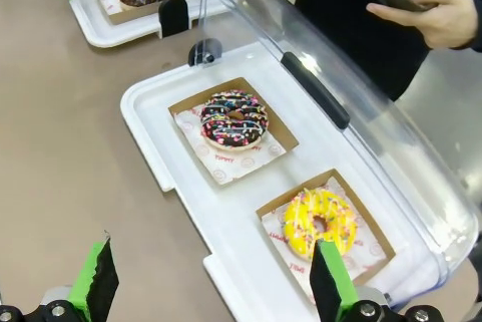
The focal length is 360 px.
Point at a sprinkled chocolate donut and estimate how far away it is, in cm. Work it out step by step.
Position in the image: (232, 115)
Opposite edges: (200, 120), (268, 120)
Size in the image = 268 - 200 = 68 px
Real size ~ 9.2 cm
Distance from the camera = focal length * real size / size in the image = 360 * 9.2 / 68 = 48.7 cm
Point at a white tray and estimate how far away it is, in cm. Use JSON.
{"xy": [271, 309], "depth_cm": 39.0}
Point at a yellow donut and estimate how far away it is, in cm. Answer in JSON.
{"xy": [318, 206], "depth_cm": 42.8}
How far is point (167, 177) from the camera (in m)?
0.456
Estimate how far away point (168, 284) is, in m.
0.412
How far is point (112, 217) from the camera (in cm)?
45.3
